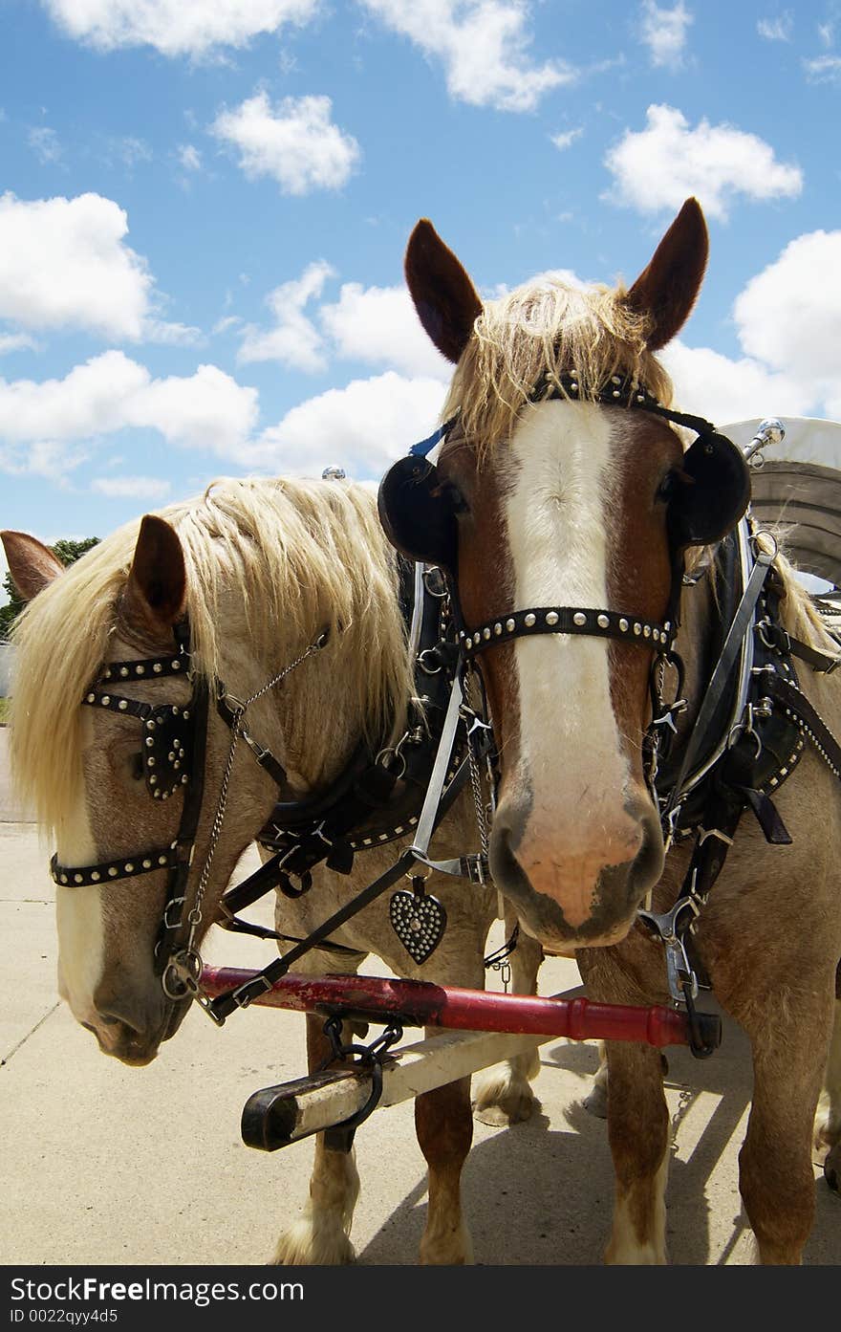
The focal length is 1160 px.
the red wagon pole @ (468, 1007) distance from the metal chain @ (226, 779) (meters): 0.4
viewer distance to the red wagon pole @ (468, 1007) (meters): 1.3
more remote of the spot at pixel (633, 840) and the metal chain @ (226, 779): metal chain @ (226, 779)
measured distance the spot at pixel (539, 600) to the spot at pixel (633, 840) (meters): 0.2
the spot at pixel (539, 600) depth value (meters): 1.0
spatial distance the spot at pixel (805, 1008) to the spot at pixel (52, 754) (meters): 0.9
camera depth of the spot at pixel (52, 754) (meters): 1.3
